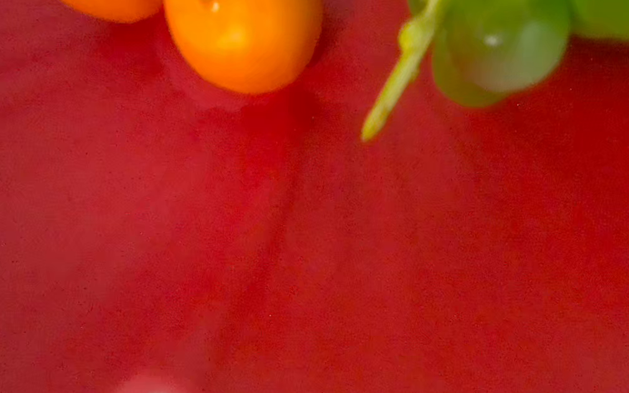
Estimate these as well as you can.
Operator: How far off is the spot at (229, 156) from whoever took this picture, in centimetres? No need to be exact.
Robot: It's about 11 cm away.
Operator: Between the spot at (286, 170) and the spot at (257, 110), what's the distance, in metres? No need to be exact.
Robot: Best guess: 0.02 m.
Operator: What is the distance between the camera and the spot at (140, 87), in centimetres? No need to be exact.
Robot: Somewhere near 12 cm.
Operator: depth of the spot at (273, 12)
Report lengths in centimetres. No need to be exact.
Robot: Somewhere near 9 cm.
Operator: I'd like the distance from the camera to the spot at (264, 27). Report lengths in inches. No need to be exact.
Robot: I'd estimate 3 in.
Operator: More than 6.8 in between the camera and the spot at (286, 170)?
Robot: no
